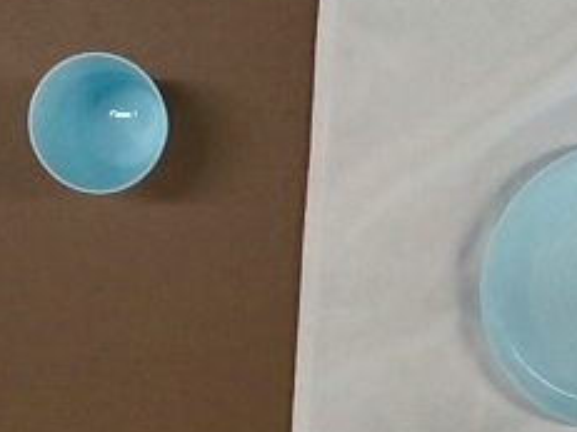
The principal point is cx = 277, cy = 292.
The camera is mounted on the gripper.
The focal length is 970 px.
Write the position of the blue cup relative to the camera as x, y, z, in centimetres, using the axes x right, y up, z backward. -11.2, 10.5, -60.7
